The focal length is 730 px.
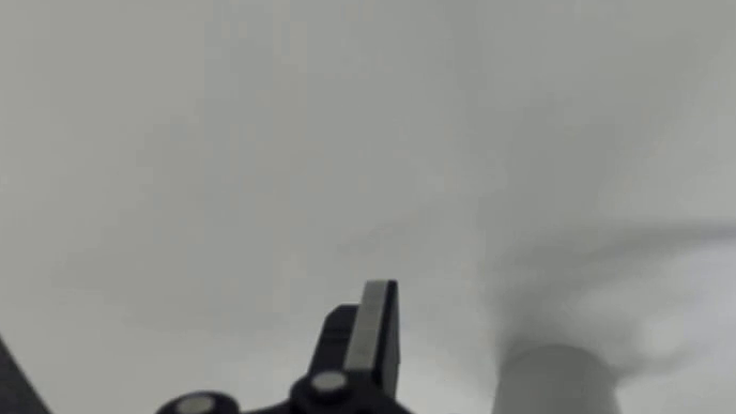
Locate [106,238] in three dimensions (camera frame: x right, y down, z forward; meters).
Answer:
(-0.134, 0.016, 0.397)

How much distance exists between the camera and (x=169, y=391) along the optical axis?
1.497 ft

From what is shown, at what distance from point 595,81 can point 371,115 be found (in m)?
0.098

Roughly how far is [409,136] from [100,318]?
218 millimetres

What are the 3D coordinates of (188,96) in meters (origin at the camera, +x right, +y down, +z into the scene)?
(-0.079, -0.049, 0.341)

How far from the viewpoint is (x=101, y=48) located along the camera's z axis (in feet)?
1.102

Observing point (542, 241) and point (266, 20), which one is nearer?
point (266, 20)

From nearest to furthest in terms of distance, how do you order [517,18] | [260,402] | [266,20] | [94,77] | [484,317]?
[517,18]
[266,20]
[94,77]
[484,317]
[260,402]

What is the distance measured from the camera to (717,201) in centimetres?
31.7

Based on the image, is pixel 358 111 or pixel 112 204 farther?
pixel 112 204

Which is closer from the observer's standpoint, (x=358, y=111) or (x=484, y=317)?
(x=358, y=111)

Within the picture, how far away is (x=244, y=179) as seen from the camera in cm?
35.9

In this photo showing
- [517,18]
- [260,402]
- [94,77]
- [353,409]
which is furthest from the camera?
[260,402]

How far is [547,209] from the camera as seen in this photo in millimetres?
336

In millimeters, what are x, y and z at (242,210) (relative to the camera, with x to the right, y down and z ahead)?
(-61, 2, 370)

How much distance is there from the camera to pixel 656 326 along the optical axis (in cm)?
36.1

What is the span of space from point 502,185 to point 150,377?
25.0 centimetres

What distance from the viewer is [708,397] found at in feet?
1.247

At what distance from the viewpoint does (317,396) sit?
11.1 cm

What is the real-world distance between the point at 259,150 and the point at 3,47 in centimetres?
11.9

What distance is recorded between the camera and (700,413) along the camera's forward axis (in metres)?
0.388

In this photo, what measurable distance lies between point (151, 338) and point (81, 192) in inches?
3.87

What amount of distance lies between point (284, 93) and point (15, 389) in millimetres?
1649
